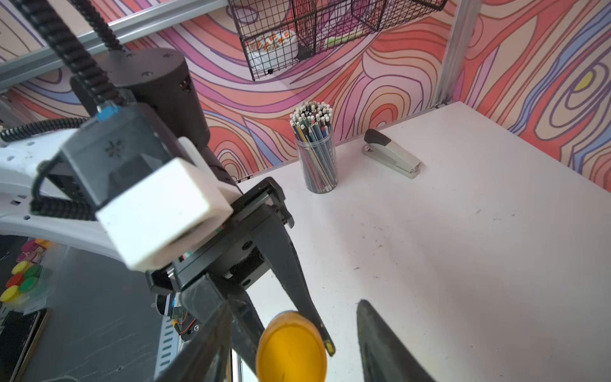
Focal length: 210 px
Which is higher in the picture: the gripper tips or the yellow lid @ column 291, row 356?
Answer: the gripper tips
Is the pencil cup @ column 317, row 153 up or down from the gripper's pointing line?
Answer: down
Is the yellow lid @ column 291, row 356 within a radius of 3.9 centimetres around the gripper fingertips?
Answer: yes
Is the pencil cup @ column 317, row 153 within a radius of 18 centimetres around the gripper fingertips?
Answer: no
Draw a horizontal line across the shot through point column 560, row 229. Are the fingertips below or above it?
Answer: below
